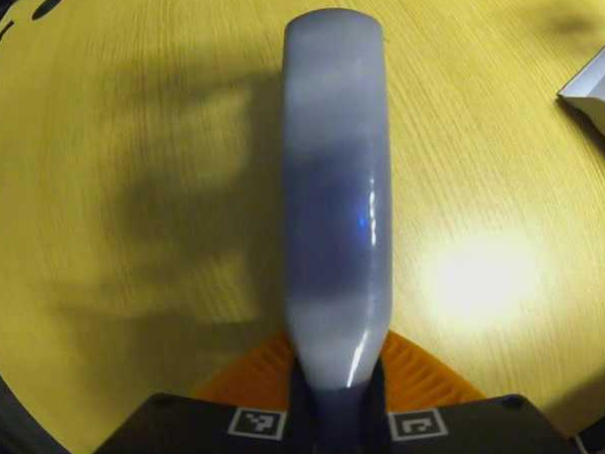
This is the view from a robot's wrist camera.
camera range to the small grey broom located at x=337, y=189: 10.0 cm.
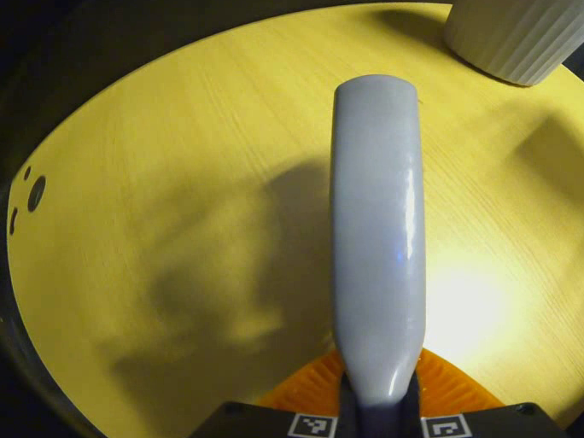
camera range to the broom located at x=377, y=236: 9.2 cm.
